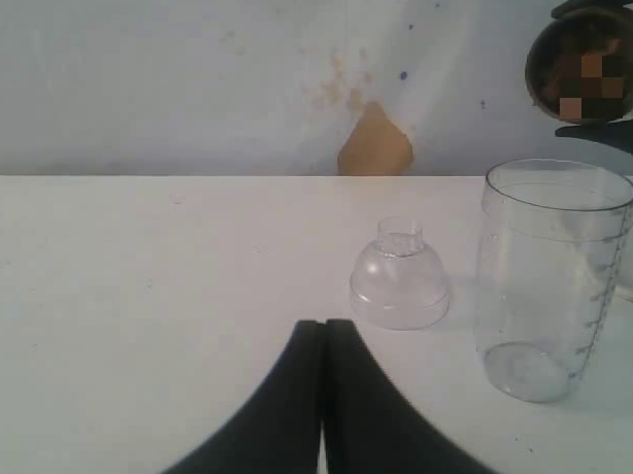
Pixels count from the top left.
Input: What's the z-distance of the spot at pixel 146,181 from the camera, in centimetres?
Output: Its depth is about 61.0 cm.
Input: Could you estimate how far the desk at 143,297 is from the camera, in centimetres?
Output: Roughly 40.3 cm from the viewpoint.
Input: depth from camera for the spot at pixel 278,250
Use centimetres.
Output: 45.4 cm, roughly.
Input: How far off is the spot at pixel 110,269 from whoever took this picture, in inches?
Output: It's 17.4 in away.
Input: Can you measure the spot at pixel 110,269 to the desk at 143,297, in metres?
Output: I get 0.060 m.
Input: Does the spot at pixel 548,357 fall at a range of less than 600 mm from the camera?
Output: yes
